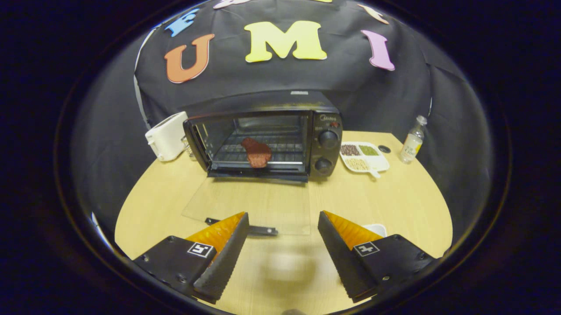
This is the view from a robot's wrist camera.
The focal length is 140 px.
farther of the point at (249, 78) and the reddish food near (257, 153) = The point at (249, 78).
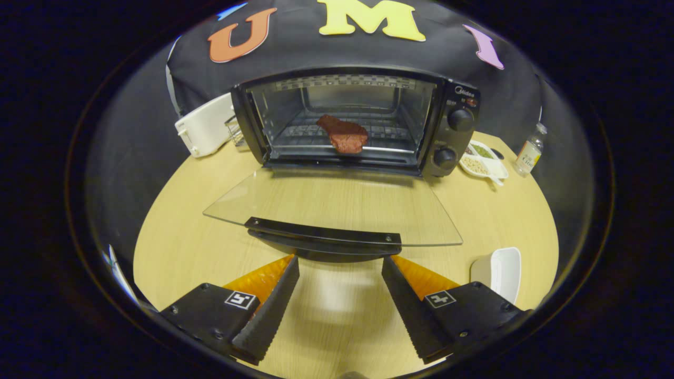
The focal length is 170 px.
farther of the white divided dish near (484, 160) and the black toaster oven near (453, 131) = The white divided dish.
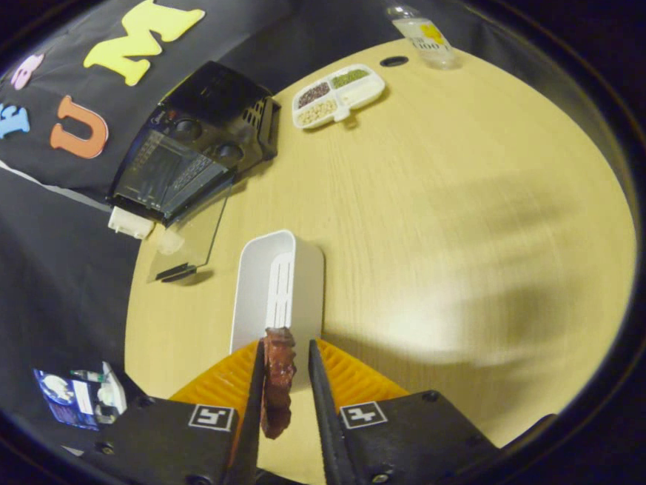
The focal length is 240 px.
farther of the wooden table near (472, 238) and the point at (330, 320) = The point at (330, 320).
